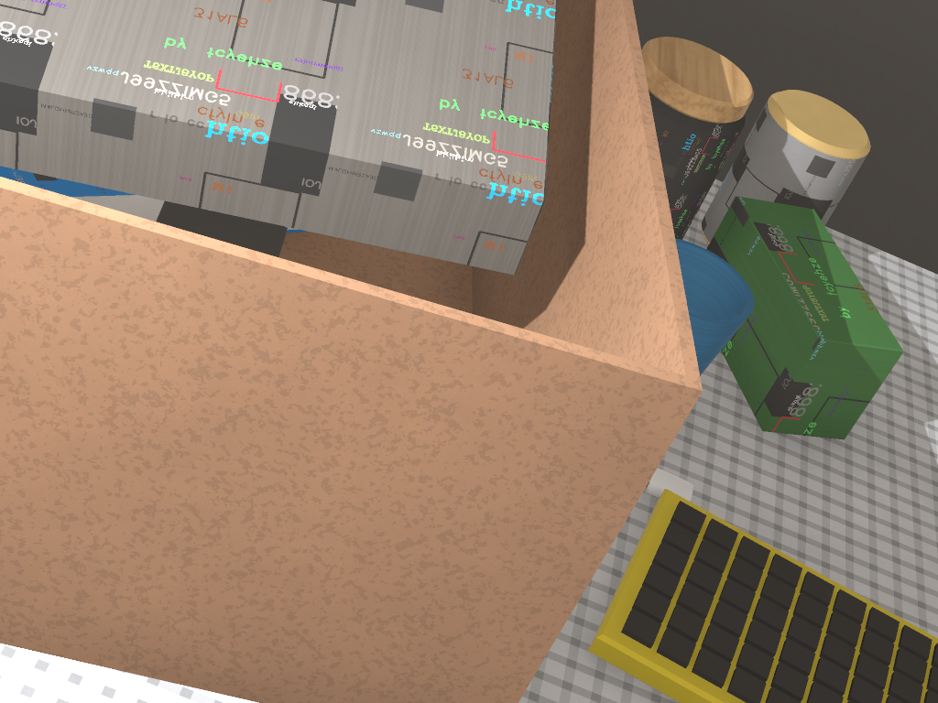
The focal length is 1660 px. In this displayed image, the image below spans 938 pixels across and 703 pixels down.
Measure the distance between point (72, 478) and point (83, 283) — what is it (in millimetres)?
92

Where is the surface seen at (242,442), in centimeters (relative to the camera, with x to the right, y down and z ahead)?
(-8.3, 3.4, 61.0)

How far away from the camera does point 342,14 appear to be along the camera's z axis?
773 millimetres

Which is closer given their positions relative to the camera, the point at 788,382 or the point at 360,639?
the point at 360,639

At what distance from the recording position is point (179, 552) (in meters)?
0.645

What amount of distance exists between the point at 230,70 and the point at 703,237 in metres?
0.485

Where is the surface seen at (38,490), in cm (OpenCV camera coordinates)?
(-16.2, 5.2, 62.4)

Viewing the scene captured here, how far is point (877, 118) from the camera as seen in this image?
3723 mm

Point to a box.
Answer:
(801,322)

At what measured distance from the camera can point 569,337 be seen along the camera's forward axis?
75.8cm

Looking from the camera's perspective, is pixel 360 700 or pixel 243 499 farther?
pixel 360 700

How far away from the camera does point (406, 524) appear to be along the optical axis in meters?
0.636

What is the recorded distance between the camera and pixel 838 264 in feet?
3.335

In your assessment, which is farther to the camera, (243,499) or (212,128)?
(212,128)

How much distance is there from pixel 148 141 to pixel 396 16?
138 millimetres

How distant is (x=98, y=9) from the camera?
29.04 inches

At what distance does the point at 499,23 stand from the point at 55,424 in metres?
0.313

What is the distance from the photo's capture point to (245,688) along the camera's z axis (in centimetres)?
69.6
